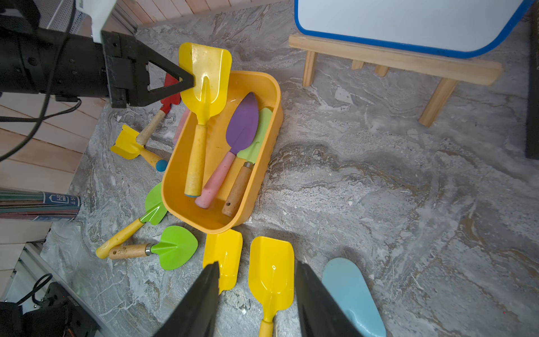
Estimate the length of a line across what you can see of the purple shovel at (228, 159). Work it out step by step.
Physical span: about 20.0 cm
Edges: (208, 207), (255, 97)
Apparent span = sqrt((255 - 208)^2 + (207 - 97)^2) = 120 px
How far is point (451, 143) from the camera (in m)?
0.24
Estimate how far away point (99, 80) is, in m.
0.20
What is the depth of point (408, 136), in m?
0.26
